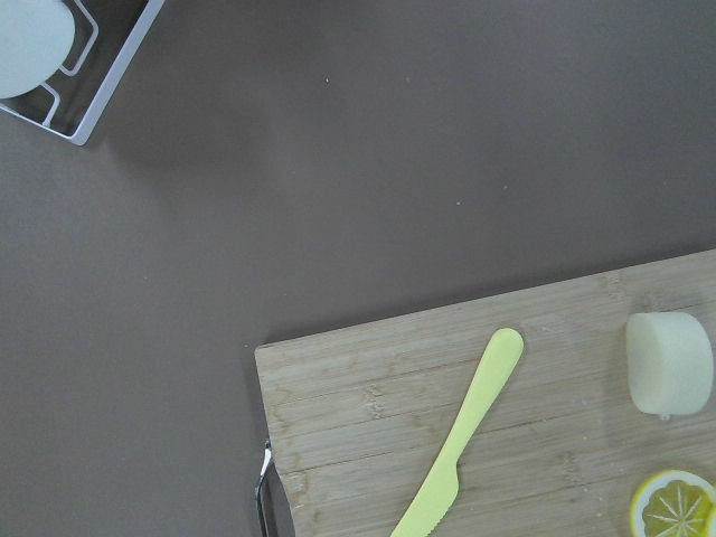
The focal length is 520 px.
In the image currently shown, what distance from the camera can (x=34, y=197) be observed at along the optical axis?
38.5 cm

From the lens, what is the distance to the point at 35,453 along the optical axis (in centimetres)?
36.1

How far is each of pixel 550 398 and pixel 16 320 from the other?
377mm

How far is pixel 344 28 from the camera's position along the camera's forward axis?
0.395 m

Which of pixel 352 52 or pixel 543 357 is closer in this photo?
pixel 543 357

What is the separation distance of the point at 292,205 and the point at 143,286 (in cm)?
12.2

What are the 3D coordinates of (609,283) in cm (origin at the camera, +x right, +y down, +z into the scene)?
(16.8, 0.8, 34.9)

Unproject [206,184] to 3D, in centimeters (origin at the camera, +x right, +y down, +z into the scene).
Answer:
(-11.2, -6.4, 38.2)

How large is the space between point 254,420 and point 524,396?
0.183m

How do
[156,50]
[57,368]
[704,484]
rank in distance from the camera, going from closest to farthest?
[704,484], [57,368], [156,50]

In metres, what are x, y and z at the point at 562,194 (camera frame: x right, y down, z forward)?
(0.146, -0.056, 0.374)

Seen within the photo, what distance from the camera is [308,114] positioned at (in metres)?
0.387

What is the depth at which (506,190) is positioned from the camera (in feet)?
1.231

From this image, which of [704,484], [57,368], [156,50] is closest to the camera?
[704,484]

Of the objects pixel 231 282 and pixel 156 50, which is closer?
pixel 231 282

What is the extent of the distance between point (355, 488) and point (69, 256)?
0.854 feet

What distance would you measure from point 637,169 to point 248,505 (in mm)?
360

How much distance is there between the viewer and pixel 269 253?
0.374 m

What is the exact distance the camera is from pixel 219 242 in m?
0.376

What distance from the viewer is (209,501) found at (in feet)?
1.159

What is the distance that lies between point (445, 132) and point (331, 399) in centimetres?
20.8

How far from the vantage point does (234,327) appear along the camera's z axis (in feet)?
1.208
